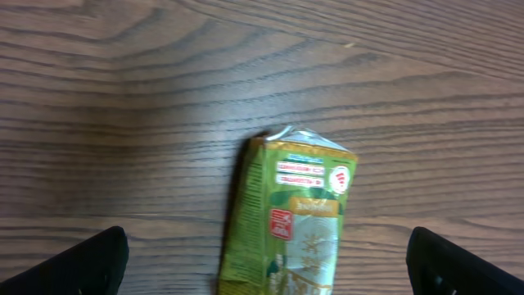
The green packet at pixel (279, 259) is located 0.050 meters from the end effector's fingertips.
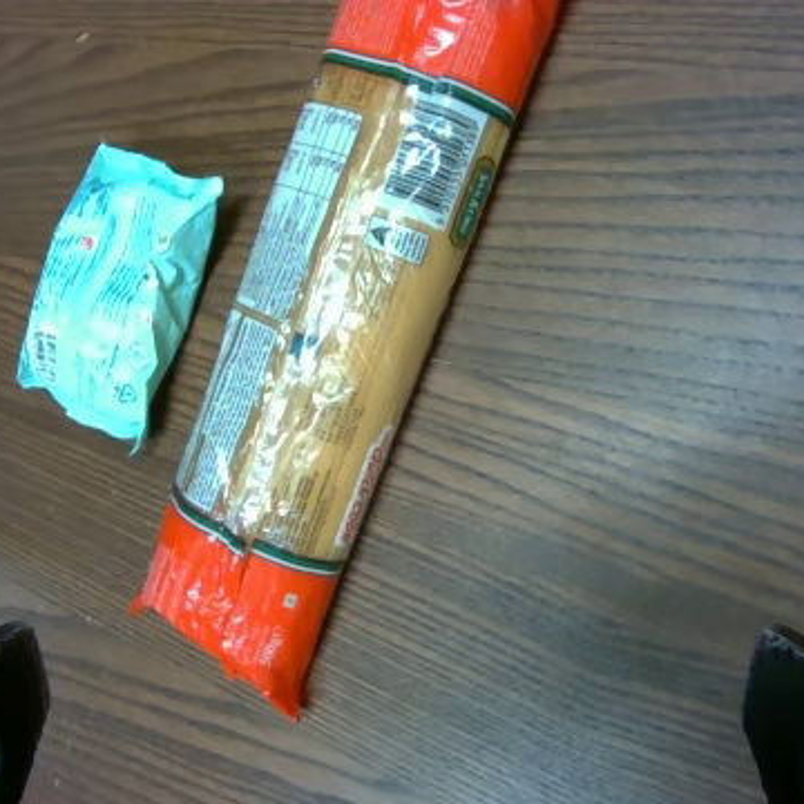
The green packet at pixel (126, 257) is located 0.270 meters from the end effector's fingertips.
